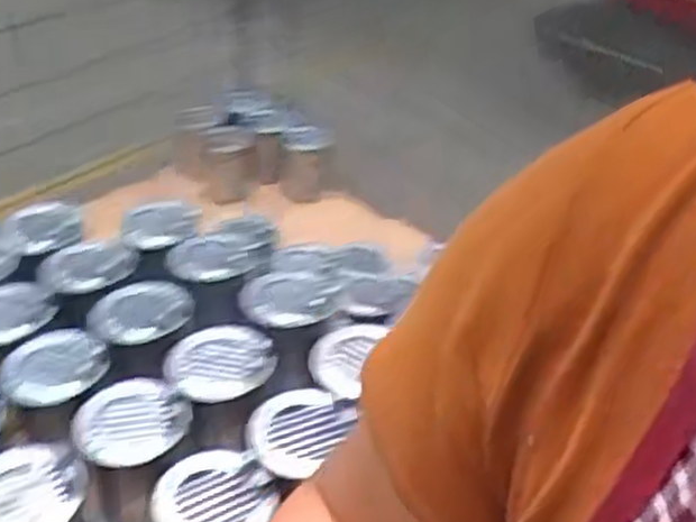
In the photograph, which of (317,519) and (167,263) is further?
(167,263)

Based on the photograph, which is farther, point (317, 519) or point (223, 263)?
point (223, 263)

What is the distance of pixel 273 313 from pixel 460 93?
1.268m

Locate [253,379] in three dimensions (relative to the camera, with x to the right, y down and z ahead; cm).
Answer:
(-8.0, 10.0, 73.0)

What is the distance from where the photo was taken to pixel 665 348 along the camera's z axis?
22.4 cm

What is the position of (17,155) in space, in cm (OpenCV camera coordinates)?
(-59.5, -19.0, 152.3)

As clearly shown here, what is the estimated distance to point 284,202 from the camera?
4.847 ft

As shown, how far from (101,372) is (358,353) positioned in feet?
0.727

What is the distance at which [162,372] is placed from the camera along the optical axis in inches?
28.99

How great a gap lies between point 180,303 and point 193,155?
731mm

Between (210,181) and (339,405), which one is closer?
(339,405)

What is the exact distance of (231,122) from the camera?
1.520 metres

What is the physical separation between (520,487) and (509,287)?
58 mm

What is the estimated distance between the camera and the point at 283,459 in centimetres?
67.1

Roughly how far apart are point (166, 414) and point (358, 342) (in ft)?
0.585

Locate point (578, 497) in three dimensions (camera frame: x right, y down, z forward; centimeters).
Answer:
(6.1, 6.3, 23.8)

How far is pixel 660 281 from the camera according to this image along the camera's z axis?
22.8 centimetres

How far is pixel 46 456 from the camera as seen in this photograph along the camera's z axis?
2.159 feet

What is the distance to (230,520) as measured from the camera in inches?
24.81

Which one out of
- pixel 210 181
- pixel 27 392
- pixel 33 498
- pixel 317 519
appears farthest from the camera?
pixel 210 181

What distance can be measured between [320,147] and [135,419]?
926 mm

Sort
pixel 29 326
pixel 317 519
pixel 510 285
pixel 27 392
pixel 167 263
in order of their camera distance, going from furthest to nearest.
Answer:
pixel 167 263, pixel 29 326, pixel 27 392, pixel 317 519, pixel 510 285

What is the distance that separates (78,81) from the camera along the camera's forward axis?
1451mm
